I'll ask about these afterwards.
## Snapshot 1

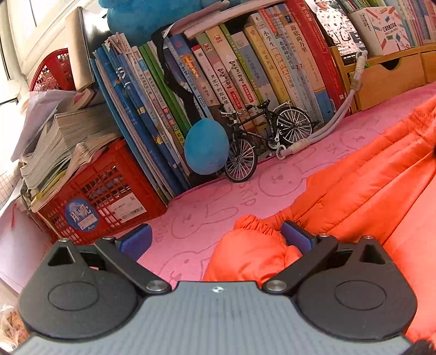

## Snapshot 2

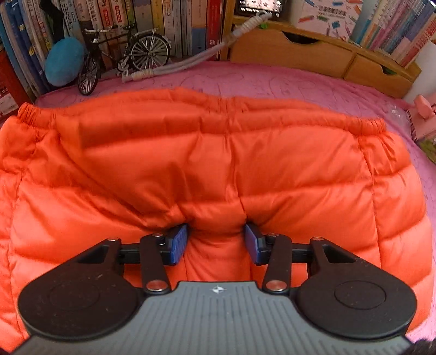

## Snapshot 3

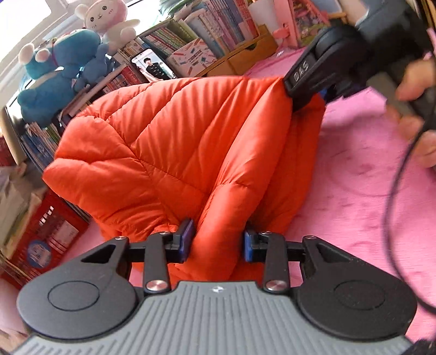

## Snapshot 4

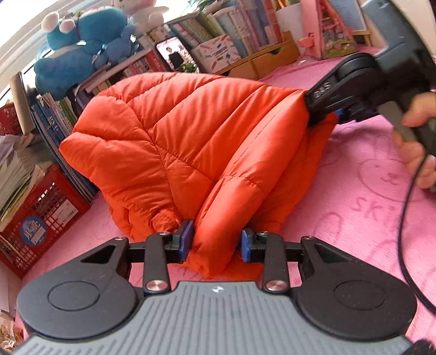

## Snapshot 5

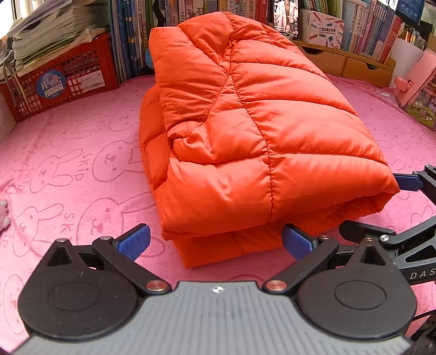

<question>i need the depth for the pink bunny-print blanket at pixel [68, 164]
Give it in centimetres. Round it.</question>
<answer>24 cm</answer>
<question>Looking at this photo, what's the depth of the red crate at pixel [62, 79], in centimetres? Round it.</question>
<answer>33 cm</answer>
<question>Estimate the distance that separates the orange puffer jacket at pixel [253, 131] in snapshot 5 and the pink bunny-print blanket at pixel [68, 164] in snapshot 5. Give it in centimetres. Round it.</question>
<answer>26 cm</answer>
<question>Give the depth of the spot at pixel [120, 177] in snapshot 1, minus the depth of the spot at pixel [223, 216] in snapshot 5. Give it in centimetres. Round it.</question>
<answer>16 cm</answer>
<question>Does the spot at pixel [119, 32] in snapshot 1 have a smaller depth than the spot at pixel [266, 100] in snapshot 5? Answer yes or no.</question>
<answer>no</answer>
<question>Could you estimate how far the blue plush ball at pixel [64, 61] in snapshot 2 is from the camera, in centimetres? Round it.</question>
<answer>19 cm</answer>
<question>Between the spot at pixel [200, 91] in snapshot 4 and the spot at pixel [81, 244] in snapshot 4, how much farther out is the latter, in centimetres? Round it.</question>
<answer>10 cm</answer>
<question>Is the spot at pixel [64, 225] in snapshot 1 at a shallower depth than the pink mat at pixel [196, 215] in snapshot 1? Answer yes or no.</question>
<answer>no</answer>
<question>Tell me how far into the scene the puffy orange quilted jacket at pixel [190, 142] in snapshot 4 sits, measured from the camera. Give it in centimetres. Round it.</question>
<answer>17 cm</answer>
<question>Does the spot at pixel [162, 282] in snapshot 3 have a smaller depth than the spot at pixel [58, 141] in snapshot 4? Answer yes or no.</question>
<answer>yes</answer>
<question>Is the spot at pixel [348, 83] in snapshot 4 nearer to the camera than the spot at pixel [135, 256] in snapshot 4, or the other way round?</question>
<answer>the spot at pixel [135, 256] in snapshot 4</answer>
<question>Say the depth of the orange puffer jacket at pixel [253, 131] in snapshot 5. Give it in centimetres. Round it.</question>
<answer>15 cm</answer>
